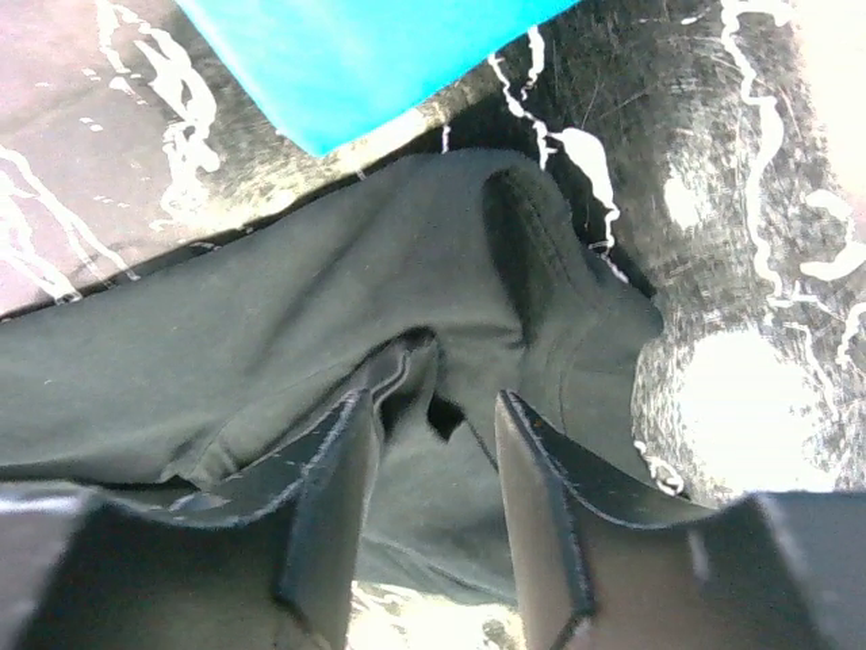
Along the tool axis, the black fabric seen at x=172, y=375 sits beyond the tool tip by 0.062 metres.
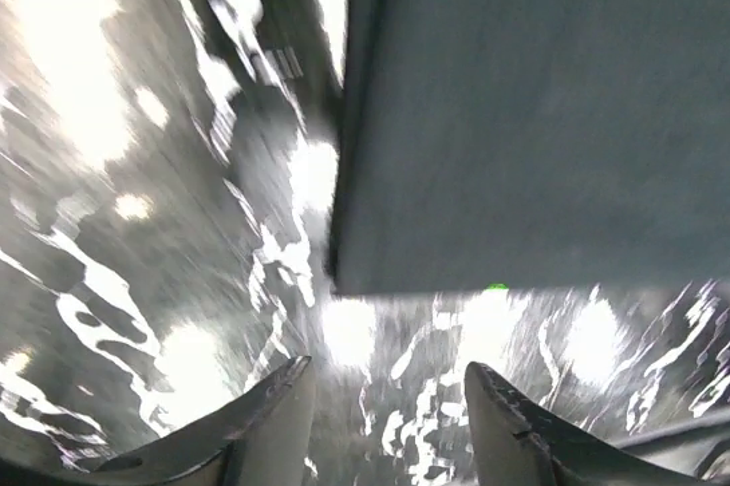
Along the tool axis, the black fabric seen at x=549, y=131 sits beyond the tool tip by 0.080 metres.
